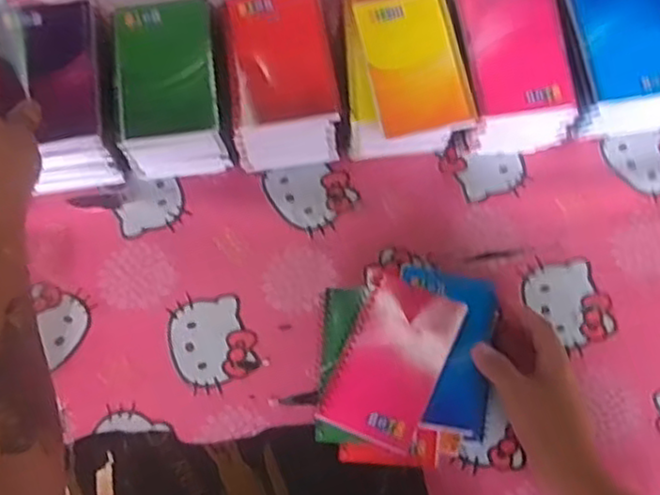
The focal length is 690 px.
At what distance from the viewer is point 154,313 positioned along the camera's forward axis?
24.73 inches

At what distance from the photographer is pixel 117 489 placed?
576 millimetres

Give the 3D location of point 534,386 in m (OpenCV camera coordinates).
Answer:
(0.152, 0.104, 0.493)

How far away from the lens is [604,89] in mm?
617

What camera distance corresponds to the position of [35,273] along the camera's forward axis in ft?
2.113

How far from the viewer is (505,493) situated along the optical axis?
0.557m

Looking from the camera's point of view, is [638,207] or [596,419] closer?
[596,419]

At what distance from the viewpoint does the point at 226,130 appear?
63.0 centimetres

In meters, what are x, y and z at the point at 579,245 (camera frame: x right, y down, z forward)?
(0.230, 0.001, 0.627)

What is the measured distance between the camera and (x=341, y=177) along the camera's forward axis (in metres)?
0.663

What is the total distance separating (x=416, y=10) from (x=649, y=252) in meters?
0.301

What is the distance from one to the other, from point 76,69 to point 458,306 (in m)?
0.384

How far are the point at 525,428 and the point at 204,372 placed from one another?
0.924 feet

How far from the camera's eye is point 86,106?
62.3 centimetres

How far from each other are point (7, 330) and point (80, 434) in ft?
0.643

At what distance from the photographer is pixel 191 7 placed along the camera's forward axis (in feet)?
2.115

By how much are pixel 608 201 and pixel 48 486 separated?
524 mm

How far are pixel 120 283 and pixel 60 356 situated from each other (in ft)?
0.272

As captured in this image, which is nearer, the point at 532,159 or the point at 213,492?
the point at 213,492

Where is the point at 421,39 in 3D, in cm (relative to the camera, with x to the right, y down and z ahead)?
(8.1, -17.5, 62.6)

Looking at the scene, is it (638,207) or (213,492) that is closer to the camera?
(213,492)
